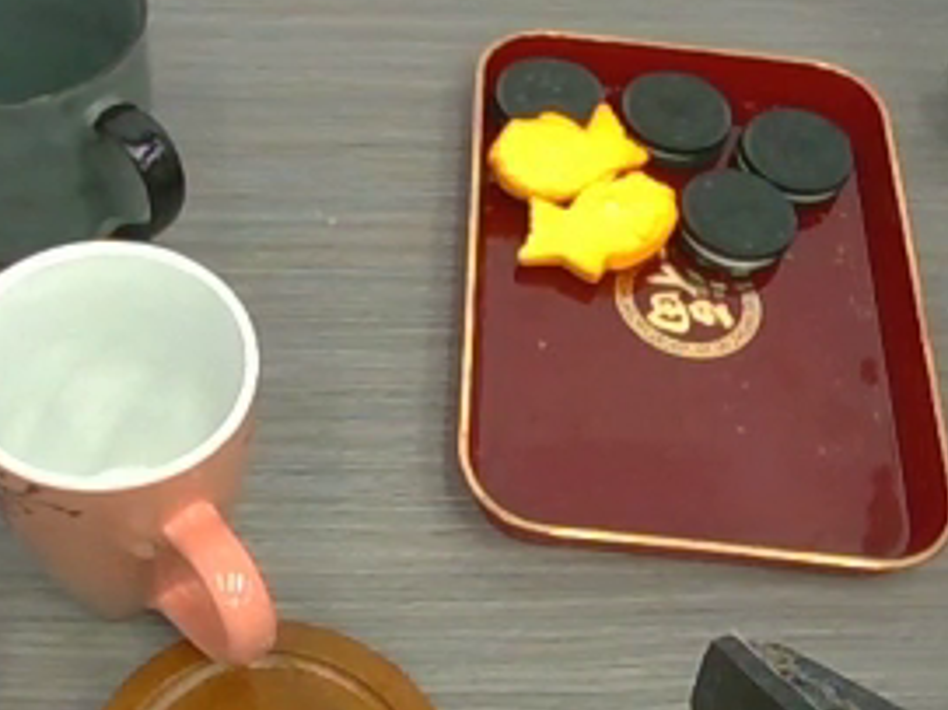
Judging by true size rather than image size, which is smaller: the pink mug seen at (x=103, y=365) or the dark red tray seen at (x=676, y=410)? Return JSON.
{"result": "pink mug"}
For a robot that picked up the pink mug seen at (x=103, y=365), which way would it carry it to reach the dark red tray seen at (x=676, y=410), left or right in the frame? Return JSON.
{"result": "right"}
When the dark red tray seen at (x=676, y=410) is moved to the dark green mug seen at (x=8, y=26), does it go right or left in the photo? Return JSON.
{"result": "left"}
